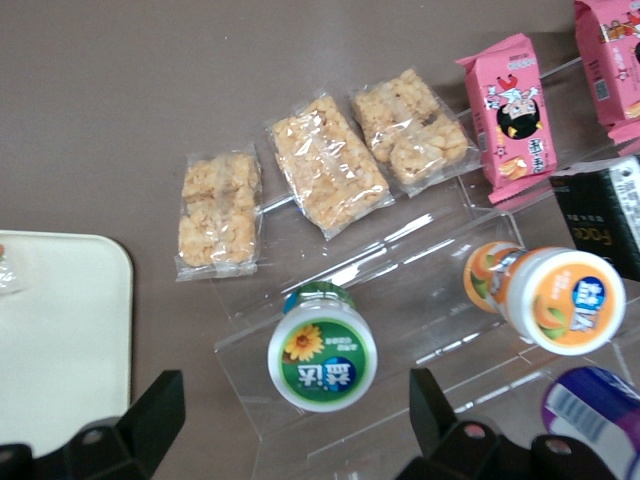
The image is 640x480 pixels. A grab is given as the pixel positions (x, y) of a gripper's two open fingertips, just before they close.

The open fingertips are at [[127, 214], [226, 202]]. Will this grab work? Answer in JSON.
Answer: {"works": false, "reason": "finger_hits_object"}

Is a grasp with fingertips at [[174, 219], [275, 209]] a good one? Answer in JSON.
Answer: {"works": true}

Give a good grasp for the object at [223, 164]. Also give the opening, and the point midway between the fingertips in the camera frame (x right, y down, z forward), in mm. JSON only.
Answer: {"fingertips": [[172, 211], [275, 207]], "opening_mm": 88, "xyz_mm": [-86, -27, 330]}

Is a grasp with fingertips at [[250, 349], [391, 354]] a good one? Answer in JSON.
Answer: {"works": true}

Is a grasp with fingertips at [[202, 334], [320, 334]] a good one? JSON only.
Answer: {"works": false, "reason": "finger_hits_object"}

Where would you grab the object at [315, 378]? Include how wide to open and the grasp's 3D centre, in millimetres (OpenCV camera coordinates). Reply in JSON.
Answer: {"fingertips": [[256, 345], [387, 339]], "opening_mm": 75, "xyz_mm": [-1, 59, 221]}

